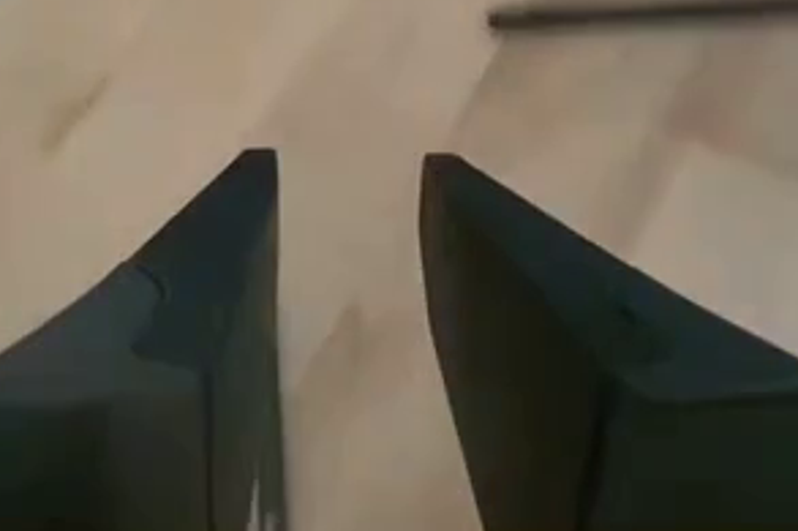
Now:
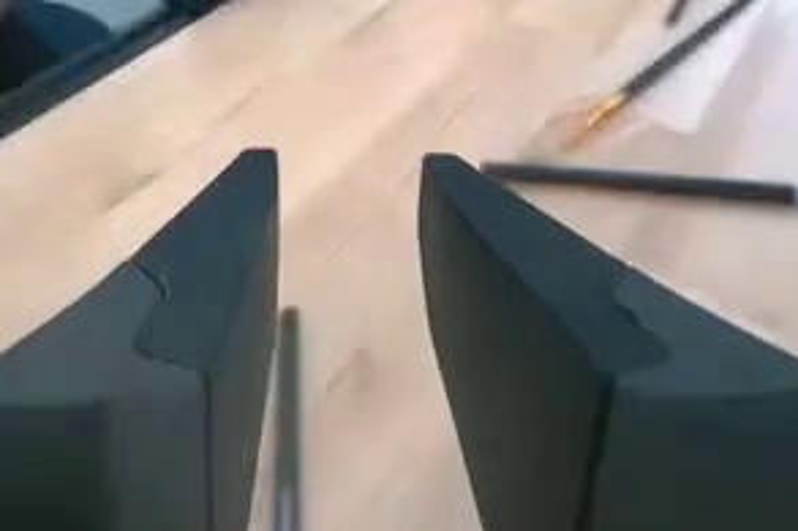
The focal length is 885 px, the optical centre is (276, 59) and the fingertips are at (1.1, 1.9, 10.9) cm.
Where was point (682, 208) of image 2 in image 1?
[749, 37]
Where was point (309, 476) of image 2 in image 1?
[295, 448]
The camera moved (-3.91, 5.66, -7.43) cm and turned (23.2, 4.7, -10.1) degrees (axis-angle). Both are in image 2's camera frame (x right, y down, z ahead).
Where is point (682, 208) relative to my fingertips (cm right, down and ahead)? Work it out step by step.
Match in image 1: (749, 37)
Lens distortion: small
Corrected for the turn = (749, 37) rotated by (-23.2, -4.7, 10.1) degrees = (662, 489)
Disparity in y = 489 − 208 = 281 px
Pixels from centre = 489 − 59 = 430 px
Depth = (focal length × move down − pixels from centre × move ahead) / disparity = (885 × 5.66 − 430 × (-7.43)) / 281 = (5009.1 − (-3194.9)) / 281 = 8204 / 281 = 29.2 cm
Right of the camera = (x − centre x) × depth / focal length = (682 − 276) × 29.2 / 885 = 13.4 cm
Down from the camera = (y − centre y) × depth / focal length = (208 − 59) × 29.2 / 885 = 4.9 cm
From the fingertips = (right, down, depth) − fingertips = (13.4, 4.9, 29.2) − (1.1, 1.9, 10.9) = (12.3, 3.0, 18.3) cm
Would closing now pinch that exact spot? no
